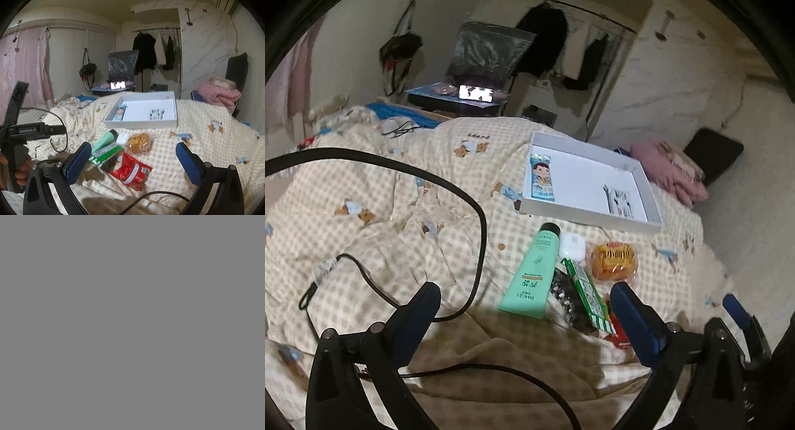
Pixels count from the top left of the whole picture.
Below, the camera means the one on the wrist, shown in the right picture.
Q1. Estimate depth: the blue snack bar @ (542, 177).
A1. 35.4 cm

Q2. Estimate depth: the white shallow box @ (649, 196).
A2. 36.4 cm

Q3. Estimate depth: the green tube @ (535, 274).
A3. 23.4 cm

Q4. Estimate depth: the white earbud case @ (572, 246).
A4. 29.6 cm

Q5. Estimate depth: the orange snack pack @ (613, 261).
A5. 26.2 cm

